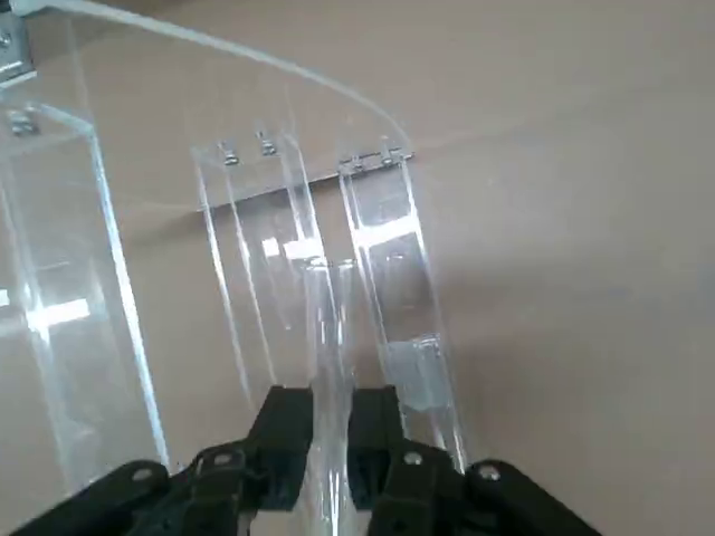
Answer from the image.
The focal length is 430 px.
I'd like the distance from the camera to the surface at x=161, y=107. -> 31.9cm
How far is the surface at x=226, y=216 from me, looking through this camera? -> 31.3cm
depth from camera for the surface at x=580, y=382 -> 28.3cm
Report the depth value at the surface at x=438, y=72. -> 29.0cm
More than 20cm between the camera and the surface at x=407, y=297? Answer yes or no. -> yes
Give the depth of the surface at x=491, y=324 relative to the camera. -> 29.0cm
